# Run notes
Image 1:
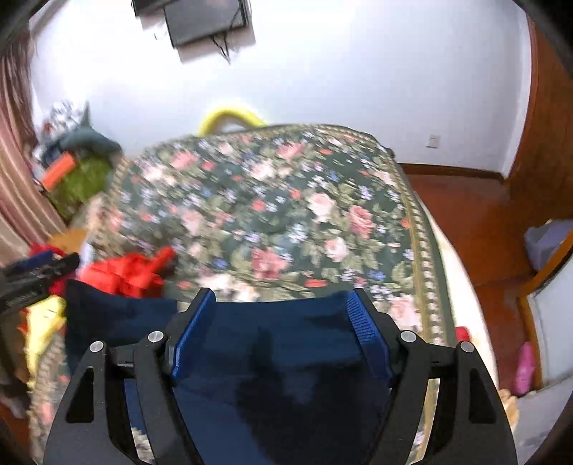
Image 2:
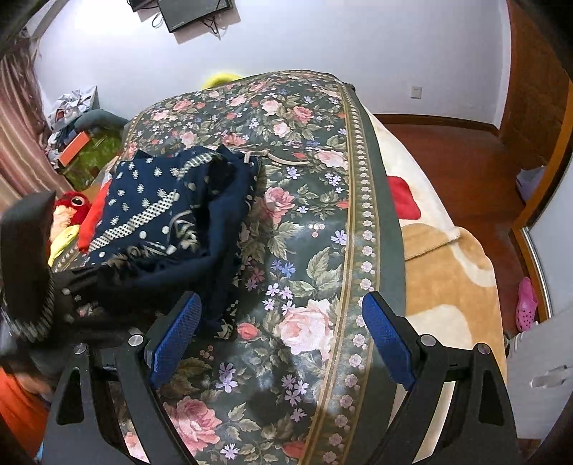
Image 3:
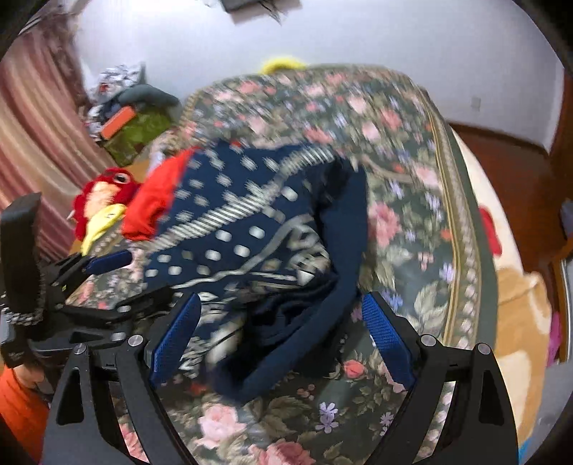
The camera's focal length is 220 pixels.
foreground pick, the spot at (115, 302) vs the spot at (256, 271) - the spot at (256, 271)
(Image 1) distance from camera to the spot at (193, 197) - 429 mm
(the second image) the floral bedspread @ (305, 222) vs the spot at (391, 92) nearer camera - the floral bedspread @ (305, 222)
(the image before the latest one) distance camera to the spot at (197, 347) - 185 mm
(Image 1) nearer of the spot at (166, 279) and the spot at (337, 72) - the spot at (166, 279)
